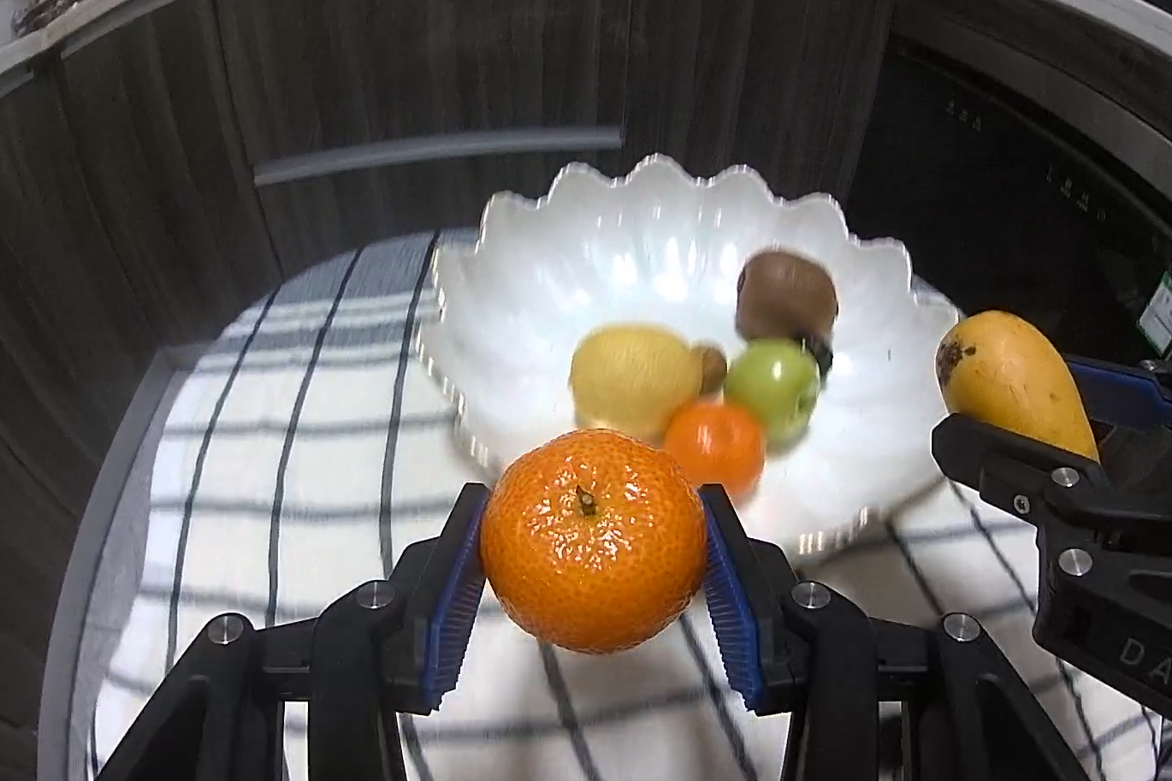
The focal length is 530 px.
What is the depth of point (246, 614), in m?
0.179
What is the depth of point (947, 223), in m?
0.567
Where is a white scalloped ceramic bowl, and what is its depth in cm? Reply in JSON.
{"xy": [657, 242], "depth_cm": 34.4}
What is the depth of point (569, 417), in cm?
26.6
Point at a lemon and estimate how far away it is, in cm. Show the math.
Pixel: (629, 373)
Edge pixels: (571, 364), (698, 393)
Span in pixels = √((698 − 571)² + (393 − 364)²) = 130 px
Physical span ≈ 5.8 cm
Depth = focal length × physical span ÷ span in pixels = 530 × 5.8 ÷ 130 = 23.6 cm
